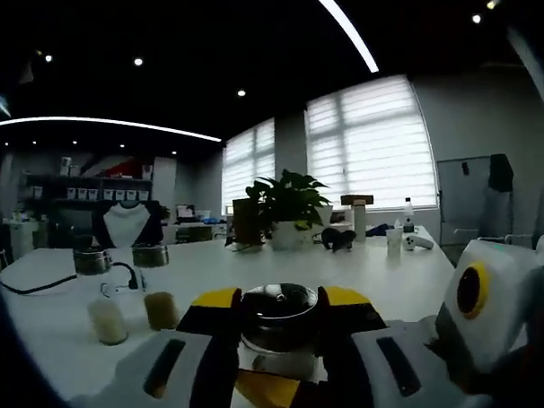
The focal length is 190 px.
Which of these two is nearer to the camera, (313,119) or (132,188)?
(313,119)

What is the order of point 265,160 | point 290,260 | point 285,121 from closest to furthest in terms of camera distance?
point 290,260 → point 285,121 → point 265,160

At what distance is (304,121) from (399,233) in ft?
8.34

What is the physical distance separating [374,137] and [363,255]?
1945 millimetres

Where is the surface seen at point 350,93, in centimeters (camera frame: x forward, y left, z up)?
(218.1, -109.5, 157.6)

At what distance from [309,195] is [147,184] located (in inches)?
187.94

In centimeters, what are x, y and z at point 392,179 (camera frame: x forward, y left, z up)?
(185.0, -139.1, 28.4)

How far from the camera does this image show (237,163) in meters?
3.97

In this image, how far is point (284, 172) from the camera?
90.3 cm

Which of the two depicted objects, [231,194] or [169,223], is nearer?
[169,223]

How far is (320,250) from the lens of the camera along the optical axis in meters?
0.78

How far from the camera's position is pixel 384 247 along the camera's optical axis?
0.69 metres

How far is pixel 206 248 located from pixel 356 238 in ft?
2.55

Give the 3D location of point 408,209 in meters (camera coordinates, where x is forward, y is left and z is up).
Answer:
(0.812, -0.719, -0.028)

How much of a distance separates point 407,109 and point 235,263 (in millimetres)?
2441

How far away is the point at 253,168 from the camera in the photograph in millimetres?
3589

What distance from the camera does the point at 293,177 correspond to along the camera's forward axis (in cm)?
87.3

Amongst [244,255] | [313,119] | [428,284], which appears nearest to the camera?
[428,284]

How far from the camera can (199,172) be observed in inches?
203.91

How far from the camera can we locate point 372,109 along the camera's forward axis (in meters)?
1.97

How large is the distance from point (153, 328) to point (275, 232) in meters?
0.67

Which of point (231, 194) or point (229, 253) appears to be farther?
point (231, 194)

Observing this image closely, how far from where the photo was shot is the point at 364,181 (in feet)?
6.94
